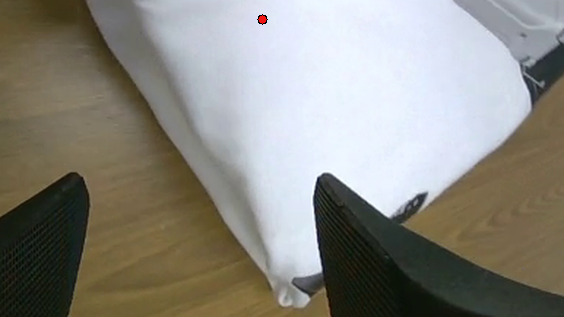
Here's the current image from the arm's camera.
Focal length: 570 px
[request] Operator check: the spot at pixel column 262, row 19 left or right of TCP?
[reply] right
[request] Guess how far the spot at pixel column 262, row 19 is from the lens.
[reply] about 17.8 centimetres
